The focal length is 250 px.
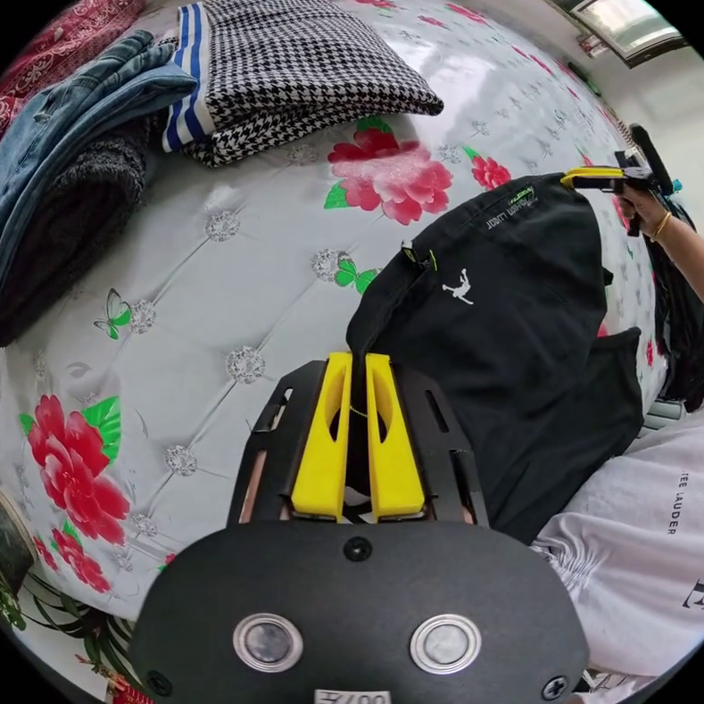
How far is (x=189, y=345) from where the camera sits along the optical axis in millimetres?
200

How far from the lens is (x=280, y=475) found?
6.6 cm

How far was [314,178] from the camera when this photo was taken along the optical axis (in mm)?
222

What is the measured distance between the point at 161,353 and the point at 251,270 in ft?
0.377

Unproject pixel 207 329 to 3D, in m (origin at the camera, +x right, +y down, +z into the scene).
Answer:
(-0.130, -0.020, 0.203)

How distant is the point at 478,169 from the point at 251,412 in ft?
1.329

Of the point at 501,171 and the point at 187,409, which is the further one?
the point at 501,171

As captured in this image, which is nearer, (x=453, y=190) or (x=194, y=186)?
(x=194, y=186)

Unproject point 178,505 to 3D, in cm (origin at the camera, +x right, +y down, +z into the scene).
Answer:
(-18.2, 15.7, 19.2)

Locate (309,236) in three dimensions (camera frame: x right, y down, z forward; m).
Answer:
(-0.041, -0.109, 0.221)

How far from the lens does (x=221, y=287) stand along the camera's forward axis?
206 mm

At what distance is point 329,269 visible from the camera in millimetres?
225

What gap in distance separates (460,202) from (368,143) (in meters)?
0.131

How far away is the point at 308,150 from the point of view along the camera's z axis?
0.220 m

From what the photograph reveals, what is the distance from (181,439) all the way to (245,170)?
274 mm

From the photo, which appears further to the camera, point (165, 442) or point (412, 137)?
point (412, 137)

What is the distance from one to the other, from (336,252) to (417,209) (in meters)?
0.106

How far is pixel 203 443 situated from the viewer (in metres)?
0.201

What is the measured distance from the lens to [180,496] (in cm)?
19.4

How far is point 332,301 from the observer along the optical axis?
22.5 centimetres

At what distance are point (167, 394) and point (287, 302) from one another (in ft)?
0.470
